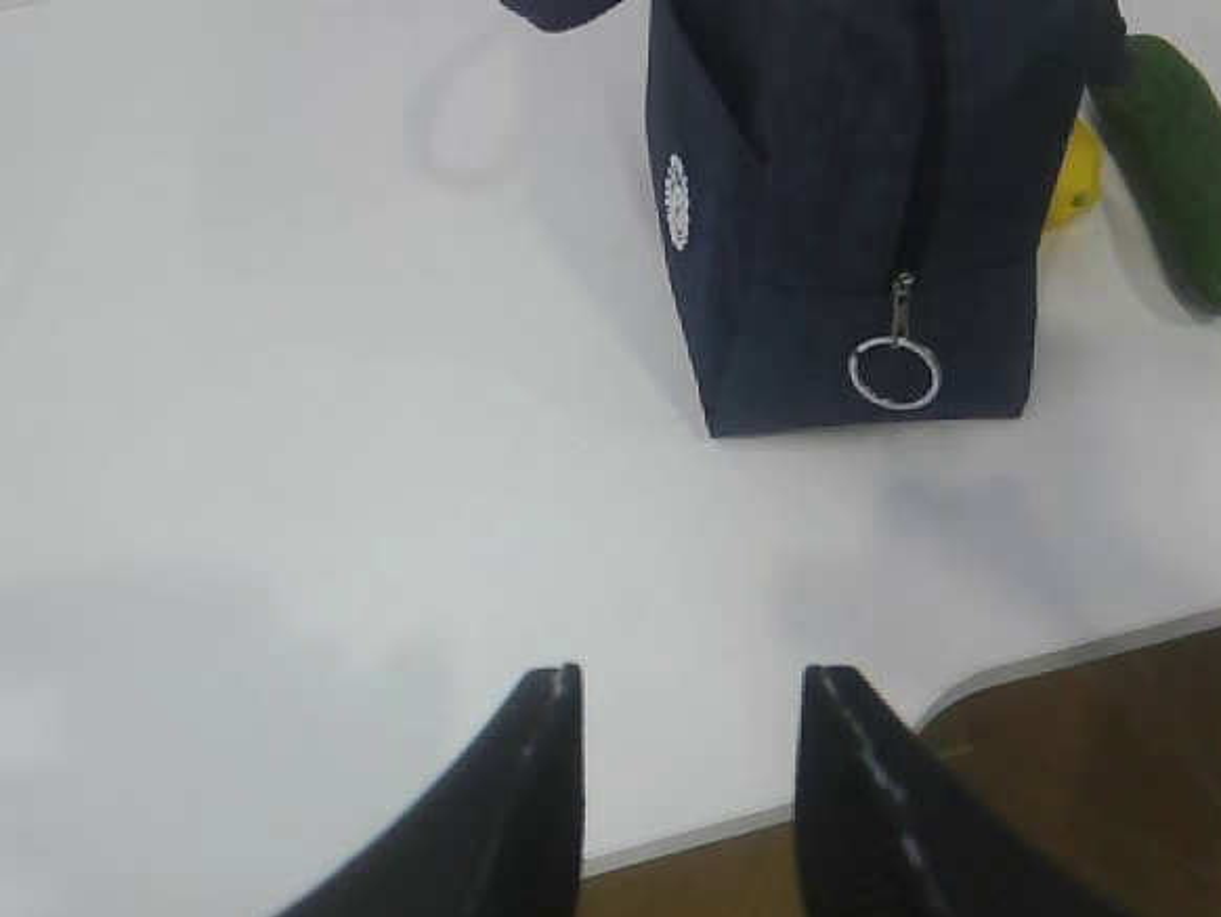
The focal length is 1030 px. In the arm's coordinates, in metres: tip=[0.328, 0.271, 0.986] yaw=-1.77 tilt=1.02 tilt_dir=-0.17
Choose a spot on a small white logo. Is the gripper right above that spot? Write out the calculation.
Small white logo: pixel (678, 183)
Spot straight below the gripper: below the image
Offset right in the image ≈ -0.008 m
Offset up in the image ≈ 0.282 m
Image right, in the arm's axes = (cos(yaw), sin(yaw)) = (cos(-1.77), sin(-1.77)) = (-0.198, -0.980)
Image up, in the arm's axes = (-sin(yaw), cos(yaw)) = (0.980, -0.198)
Move = offset right * image right + offset up * image up = -0.008 * (-0.198, -0.980) + 0.282 * (0.980, -0.198) = (0.278, -0.048) m
Goal = tip + move = (0.328, 0.271) + (0.278, -0.048) = (0.606, 0.223) m
Length of the move = sqrt(0.278^2 + (-0.048)^2) = 0.282 m
Lined up (within 0.02 m)? 0.282 >= 0.02, so no
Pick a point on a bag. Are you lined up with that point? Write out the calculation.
Bag: pixel (854, 156)
Spot straight below the gripper: below the image
Offset right in the image ≈ 0.046 m
Offset up in the image ≈ 0.204 m
Image right, in the arm's axes = (cos(yaw), sin(yaw)) = (cos(-1.77), sin(-1.77)) = (-0.198, -0.980)
Image up, in the arm's axes = (-sin(yaw), cos(yaw)) = (0.980, -0.198)
Move = offset right * image right + offset up * image up = 0.046 * (-0.198, -0.980) + 0.204 * (0.980, -0.198) = (0.191, -0.085) m
Goal = tip + move = (0.328, 0.271) + (0.191, -0.085) = (0.519, 0.186) m
Length of the move = sqrt(0.191^2 + (-0.085)^2) = 0.209 m
Lined up (within 0.02 m)? 0.209 >= 0.02, so no
